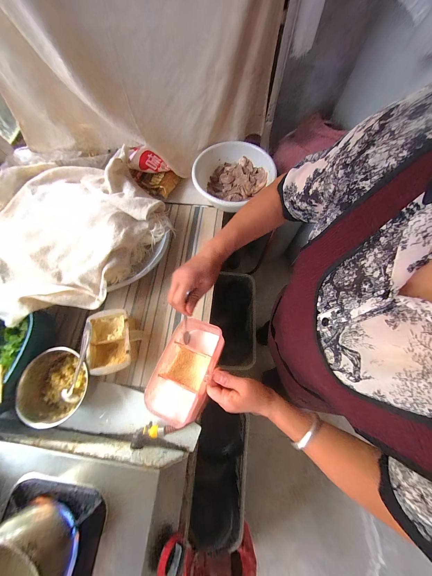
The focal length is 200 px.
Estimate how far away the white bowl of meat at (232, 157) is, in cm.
65.1
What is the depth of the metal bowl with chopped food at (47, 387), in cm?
46.8
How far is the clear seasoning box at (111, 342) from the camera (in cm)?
50.1
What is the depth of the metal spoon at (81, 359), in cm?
46.0
